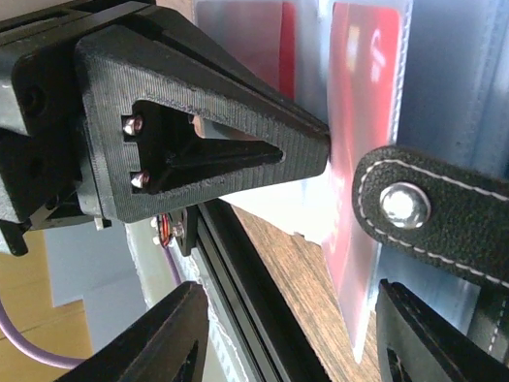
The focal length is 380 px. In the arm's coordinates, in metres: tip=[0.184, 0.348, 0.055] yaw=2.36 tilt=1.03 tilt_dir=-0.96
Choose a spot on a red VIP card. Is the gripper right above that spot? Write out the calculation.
Red VIP card: pixel (364, 31)
Where the gripper would land: (351, 281)
Error right in the picture ≈ -0.001 m
Error up in the picture ≈ 0.065 m
Picture right, in the arm's axes = (cos(yaw), sin(yaw)) = (cos(2.36), sin(2.36)) = (-0.710, 0.704)
Picture up, in the arm's axes = (-sin(yaw), cos(yaw)) = (-0.704, -0.710)
Move = error right × picture right + error up × picture up = -0.001 × (-0.710, 0.704) + 0.065 × (-0.704, -0.710) = (-0.045, -0.047) m
Goal = tip + move = (0.184, 0.348) + (-0.045, -0.047) = (0.139, 0.301) m
Distance to move = √((-0.045)² + (-0.047)²) = 0.065 m
Lined up (within 0.02 m)? 0.065 ≥ 0.02, so no
